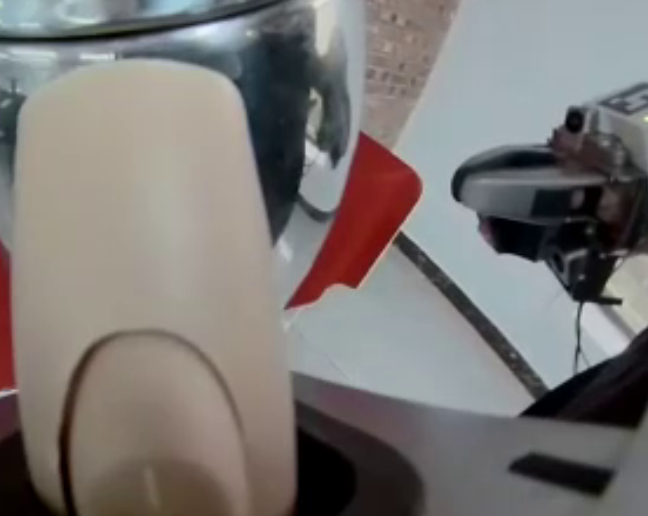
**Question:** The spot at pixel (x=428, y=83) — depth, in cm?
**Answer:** approximately 171.0 centimeters

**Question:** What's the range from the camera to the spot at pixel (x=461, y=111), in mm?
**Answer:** approximately 1660 millimeters

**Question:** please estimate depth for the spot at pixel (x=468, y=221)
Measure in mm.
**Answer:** approximately 1759 millimeters

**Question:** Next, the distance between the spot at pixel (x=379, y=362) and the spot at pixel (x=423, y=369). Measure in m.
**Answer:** approximately 0.214 meters

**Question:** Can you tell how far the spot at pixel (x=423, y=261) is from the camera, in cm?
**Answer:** approximately 191.5 centimeters

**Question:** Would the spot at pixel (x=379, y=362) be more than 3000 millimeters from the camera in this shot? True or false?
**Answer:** false

